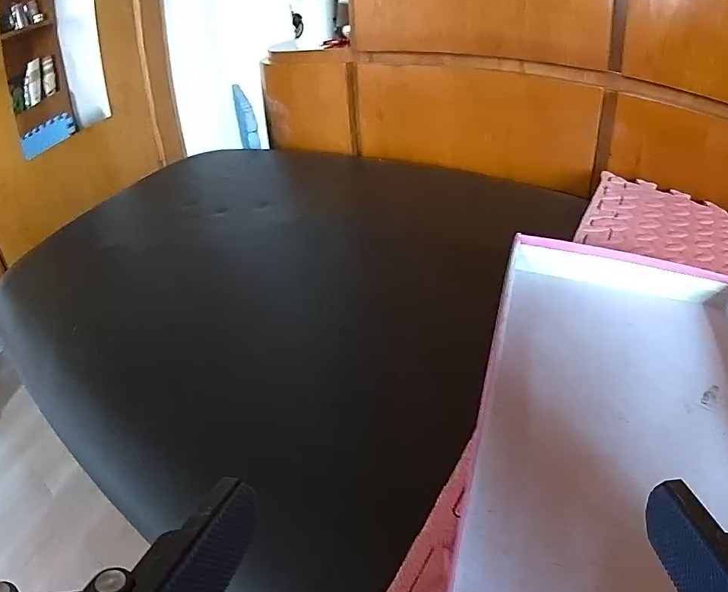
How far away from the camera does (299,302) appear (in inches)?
15.62

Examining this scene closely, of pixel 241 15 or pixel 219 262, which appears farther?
pixel 241 15

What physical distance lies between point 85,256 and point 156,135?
138.4 cm

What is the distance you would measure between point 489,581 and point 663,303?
249 mm

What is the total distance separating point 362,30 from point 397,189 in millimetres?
271

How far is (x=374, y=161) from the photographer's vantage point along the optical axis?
0.688 metres

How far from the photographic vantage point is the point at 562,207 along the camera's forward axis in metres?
0.504

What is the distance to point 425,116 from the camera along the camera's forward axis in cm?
63.9

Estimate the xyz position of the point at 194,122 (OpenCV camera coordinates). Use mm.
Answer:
(-716, -708, 1736)

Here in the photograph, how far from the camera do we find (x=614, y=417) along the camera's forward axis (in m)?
0.222

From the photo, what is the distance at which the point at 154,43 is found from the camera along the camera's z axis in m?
1.529

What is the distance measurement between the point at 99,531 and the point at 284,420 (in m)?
0.823

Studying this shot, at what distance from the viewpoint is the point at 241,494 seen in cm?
9.9

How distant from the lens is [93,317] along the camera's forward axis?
1.437 ft

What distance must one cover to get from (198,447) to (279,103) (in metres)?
0.715

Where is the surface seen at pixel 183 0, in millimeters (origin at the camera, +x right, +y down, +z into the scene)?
(-732, -1113, 1414)

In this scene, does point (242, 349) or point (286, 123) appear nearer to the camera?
point (242, 349)

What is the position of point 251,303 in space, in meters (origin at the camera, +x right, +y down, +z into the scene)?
(-0.101, 0.006, 0.407)

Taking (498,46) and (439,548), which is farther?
(498,46)

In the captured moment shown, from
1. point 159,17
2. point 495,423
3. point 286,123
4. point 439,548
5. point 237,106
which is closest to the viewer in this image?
point 439,548

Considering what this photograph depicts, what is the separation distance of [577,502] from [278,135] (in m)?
0.831

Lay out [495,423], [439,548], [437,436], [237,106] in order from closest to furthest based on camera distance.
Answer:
[439,548], [495,423], [437,436], [237,106]

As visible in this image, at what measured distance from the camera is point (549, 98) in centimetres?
52.2
